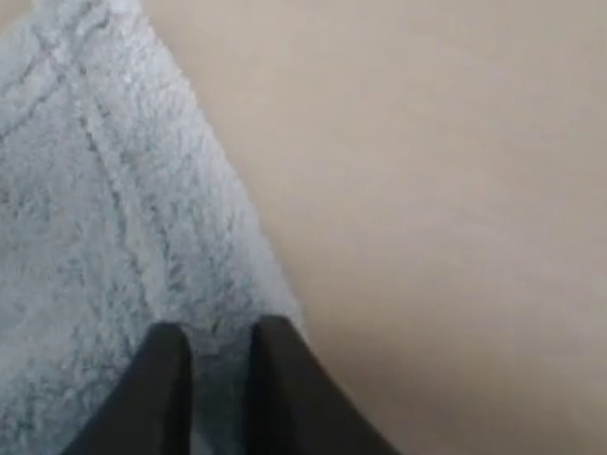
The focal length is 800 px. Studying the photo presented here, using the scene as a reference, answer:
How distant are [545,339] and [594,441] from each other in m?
0.014

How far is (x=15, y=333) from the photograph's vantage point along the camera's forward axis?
0.145 m

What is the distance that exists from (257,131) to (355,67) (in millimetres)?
22

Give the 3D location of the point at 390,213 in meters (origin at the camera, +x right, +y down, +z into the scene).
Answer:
(0.014, -0.002, 0.136)

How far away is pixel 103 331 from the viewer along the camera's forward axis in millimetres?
140

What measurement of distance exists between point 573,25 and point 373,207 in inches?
1.62

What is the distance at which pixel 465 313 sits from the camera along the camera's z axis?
5.05 inches

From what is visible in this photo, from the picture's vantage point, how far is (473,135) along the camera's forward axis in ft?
0.430

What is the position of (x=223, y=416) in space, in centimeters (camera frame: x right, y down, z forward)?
(-1.3, 3.0, 13.1)

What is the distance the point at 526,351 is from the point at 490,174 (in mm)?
27

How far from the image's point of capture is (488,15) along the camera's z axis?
12.8cm

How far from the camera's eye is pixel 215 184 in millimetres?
140

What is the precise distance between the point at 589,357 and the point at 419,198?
34 mm

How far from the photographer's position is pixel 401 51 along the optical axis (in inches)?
5.33

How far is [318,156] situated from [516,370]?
47 millimetres

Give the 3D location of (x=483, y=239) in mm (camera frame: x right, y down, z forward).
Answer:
(27, 2, 128)

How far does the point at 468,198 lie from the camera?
5.13 inches

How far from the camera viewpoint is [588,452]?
0.389ft
